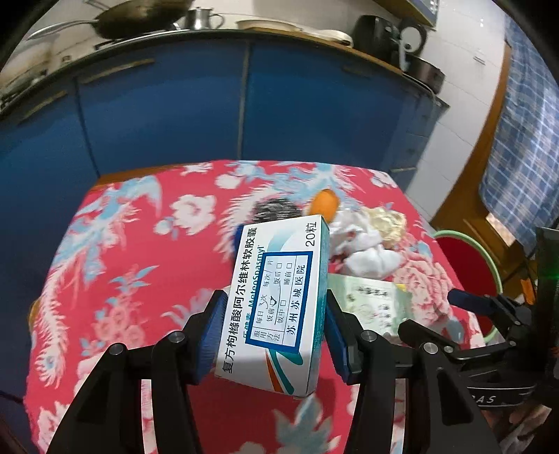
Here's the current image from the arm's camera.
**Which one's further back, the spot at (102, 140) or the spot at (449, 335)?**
The spot at (102, 140)

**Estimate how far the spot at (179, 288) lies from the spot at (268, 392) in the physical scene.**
12.3 centimeters

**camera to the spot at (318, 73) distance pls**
45.6 centimeters

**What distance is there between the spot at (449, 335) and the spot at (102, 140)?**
68.4 centimeters

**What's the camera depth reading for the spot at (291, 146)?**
61.9 centimeters

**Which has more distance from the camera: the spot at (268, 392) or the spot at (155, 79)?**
The spot at (155, 79)

